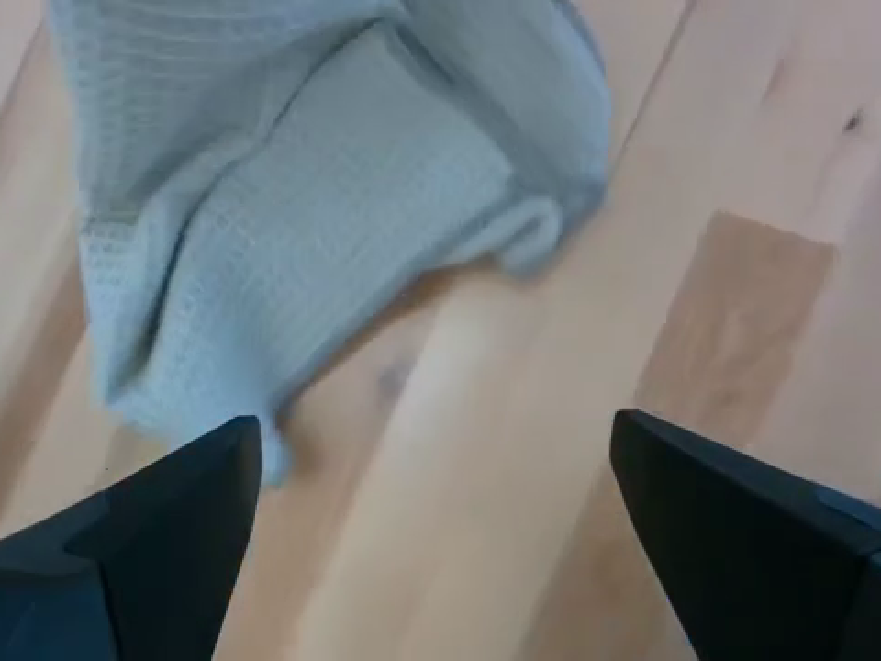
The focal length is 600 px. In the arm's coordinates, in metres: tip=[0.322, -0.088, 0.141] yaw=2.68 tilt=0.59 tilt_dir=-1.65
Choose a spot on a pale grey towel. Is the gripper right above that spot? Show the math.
Pale grey towel: pixel (338, 145)
Where the gripper would land: (488, 446)
Offset right in the image ≈ -0.060 m
Offset up in the image ≈ 0.134 m
Image right, in the arm's axes = (cos(yaw), sin(yaw)) = (cos(2.68), sin(2.68)) = (-0.895, 0.445)
Image up, in the arm's axes = (-sin(yaw), cos(yaw)) = (-0.445, -0.895)
Move = offset right × image right + offset up × image up = -0.060 × (-0.895, 0.445) + 0.134 × (-0.445, -0.895) = (-0.006, -0.147) m
Target = tip + move = (0.322, -0.088) + (-0.006, -0.147) = (0.316, -0.235) m
Length of the move = √((-0.006)² + (-0.147)²) = 0.147 m
Lined up (within 0.02 m)? 0.147 ≥ 0.02, so no
